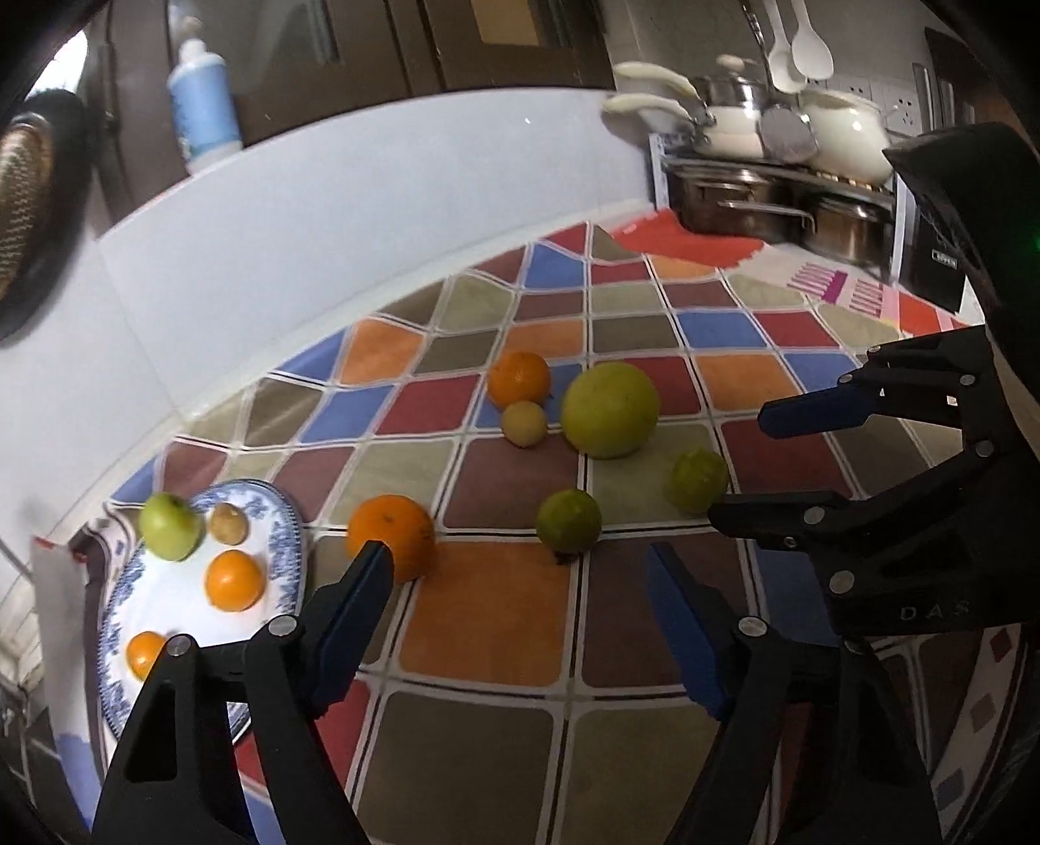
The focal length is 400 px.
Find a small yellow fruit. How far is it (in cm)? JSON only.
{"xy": [524, 422], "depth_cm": 22.0}
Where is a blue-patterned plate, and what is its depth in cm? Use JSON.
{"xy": [286, 520], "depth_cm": 20.5}
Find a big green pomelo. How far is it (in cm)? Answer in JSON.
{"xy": [610, 409], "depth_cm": 18.5}
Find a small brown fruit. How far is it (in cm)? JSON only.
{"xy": [227, 522], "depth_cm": 20.3}
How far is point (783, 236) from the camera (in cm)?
45.4
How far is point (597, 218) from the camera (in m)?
0.50
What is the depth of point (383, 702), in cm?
13.1
